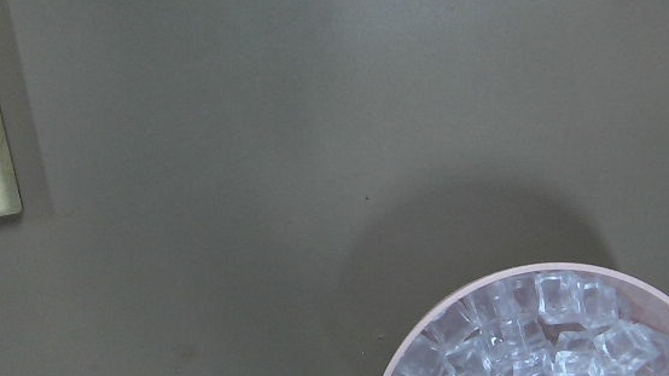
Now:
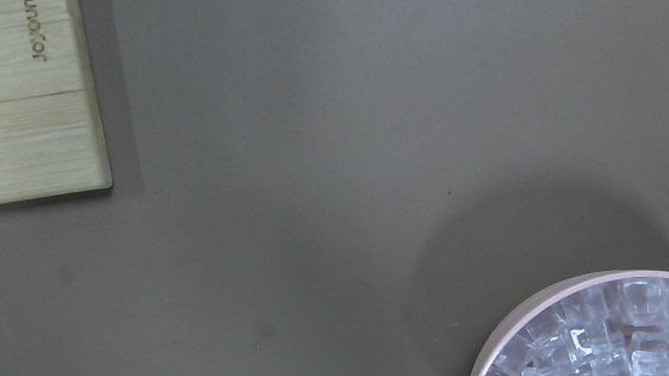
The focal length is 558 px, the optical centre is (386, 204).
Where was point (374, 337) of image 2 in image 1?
[299, 353]
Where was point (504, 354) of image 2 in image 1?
[411, 362]
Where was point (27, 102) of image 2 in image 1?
out of view
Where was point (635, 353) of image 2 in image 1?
[560, 354]
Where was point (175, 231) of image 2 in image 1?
[87, 254]
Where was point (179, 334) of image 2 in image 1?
[96, 360]
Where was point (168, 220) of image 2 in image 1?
[79, 243]
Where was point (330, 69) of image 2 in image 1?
[236, 79]
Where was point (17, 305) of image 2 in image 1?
out of view
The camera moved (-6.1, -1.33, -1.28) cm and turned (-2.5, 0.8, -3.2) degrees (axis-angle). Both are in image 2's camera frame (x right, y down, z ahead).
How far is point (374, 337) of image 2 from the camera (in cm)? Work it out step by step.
In image 1: (299, 353)
Lens distortion: small
With the camera's turn undone = (299, 353) rotated by (2.5, -0.8, 3.2) degrees = (285, 322)
Shift in x = 285 − 374 = -89 px
Pixels from centre = 285 − 386 = -101 px
Depth = (focal length × move right − pixels from centre × move ahead) ÷ shift = (558 × (-6.1) − (-101) × (-1.28)) ÷ (-89) = (-3403.8 − 129.28) ÷ (-89) = -3533.08 ÷ (-89) = 39.7 cm
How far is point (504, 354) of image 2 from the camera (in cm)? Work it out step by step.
In image 1: (411, 362)
Lens distortion: small
With the camera's turn undone = (411, 362) rotated by (2.5, -0.8, 3.2) degrees = (395, 337)
Shift in x = 395 − 504 = -109 px
Pixels from centre = 395 − 386 = 9 px
Depth = (focal length × move right − pixels from centre × move ahead) ÷ shift = (558 × (-6.1) − 9 × (-1.28)) ÷ (-109) = (-3403.8 − (-11.52)) ÷ (-109) = -3392.28 ÷ (-109) = 31.1 cm
